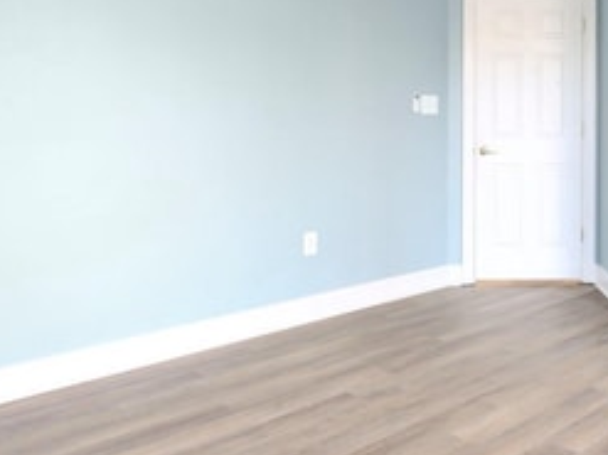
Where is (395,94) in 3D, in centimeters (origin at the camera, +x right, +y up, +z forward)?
(60, 87, 452)

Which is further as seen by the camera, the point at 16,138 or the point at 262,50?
the point at 262,50

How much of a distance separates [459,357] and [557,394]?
0.61 meters

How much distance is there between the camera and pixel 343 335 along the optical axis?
4029 mm

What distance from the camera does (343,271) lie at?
14.6 feet

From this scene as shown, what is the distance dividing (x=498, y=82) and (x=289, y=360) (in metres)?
2.39

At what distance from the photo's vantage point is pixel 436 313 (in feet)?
14.2

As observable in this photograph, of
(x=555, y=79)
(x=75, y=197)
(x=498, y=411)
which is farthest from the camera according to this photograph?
(x=555, y=79)

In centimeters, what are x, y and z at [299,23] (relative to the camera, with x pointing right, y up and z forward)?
(-2, 118, 404)

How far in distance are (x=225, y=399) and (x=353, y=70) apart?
2.07 metres

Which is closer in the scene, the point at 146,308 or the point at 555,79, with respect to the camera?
the point at 146,308

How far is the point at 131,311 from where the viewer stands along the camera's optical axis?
3.70 metres

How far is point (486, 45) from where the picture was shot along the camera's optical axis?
469 centimetres

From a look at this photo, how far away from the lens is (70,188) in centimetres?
345

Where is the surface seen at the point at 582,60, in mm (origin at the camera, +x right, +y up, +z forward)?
(1920, 1147, 4538)

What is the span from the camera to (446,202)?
4879 mm

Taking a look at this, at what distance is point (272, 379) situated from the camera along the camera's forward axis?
346cm

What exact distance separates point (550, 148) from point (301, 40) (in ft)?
6.27

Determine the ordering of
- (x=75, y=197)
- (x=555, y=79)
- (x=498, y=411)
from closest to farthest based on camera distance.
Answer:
1. (x=498, y=411)
2. (x=75, y=197)
3. (x=555, y=79)

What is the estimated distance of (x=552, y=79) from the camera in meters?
4.62

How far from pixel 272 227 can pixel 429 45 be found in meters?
1.66

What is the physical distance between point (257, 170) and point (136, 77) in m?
0.83

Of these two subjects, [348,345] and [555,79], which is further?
[555,79]
